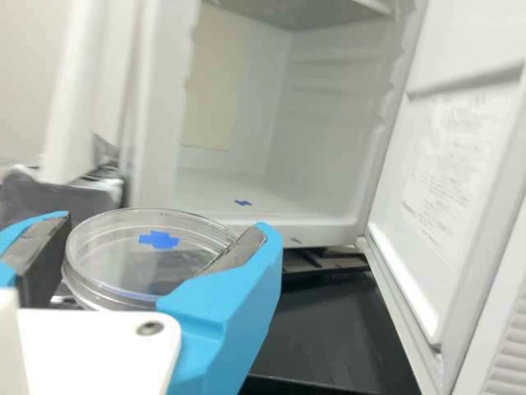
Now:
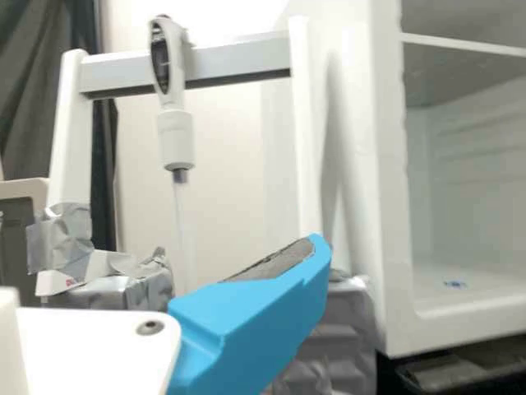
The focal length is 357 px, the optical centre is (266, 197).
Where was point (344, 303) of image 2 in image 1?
[82, 196]
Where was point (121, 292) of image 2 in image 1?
out of view
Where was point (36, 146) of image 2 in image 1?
out of view
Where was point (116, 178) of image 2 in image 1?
out of view
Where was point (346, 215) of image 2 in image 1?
[130, 114]
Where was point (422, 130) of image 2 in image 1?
[282, 52]
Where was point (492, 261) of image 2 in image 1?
[299, 189]
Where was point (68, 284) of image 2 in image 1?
out of view
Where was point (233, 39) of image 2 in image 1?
out of view
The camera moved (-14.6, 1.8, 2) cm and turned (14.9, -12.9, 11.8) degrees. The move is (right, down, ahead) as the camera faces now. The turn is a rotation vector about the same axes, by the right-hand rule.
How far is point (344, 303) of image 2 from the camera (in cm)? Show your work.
Same point in image 1: (82, 196)
Lens distortion: small
Without the rotation = (82, 196) rotated by (-14.9, 12.9, -11.8) degrees = (181, 316)
Shift in x = 181 − 344 = -163 px
Pixels from centre = 181 − 266 = -85 px
Depth = (focal length × move right − pixels from centre × move ahead) / shift = (357 × (-14.6) − (-85) × 2) / (-163) = (-5212.2 − (-170)) / (-163) = -5042.2 / (-163) = 30.9 cm
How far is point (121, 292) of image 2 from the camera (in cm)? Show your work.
Same point in image 1: out of view, so can't triangulate
Depth by eye ≈ 34.4 cm
